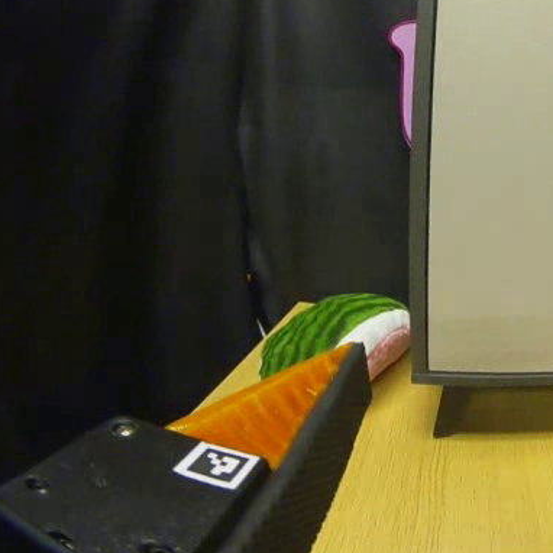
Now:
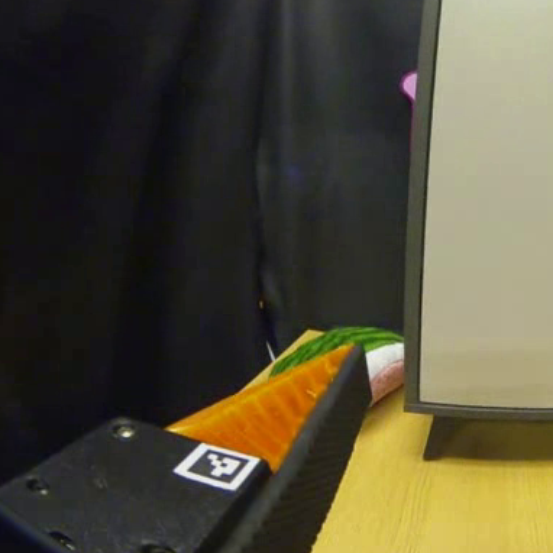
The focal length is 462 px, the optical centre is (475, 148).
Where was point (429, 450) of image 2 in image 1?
[439, 425]
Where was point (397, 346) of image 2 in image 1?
[398, 312]
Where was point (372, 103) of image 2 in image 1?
[357, 59]
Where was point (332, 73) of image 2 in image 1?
[316, 30]
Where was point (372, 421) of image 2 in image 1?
[379, 395]
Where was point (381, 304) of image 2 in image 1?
[375, 268]
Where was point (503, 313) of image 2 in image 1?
[516, 265]
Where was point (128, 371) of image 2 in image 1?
[113, 355]
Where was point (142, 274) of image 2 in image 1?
[123, 248]
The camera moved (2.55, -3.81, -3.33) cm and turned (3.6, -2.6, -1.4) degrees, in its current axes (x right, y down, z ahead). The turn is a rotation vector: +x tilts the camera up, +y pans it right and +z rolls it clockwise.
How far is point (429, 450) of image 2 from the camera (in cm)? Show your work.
In image 1: (439, 425)
Lens distortion: too large to triangulate
Depth by eye ≈ 47.9 cm
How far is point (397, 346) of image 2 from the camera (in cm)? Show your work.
In image 1: (398, 312)
Lens distortion: too large to triangulate
Depth by eye ≈ 63.2 cm
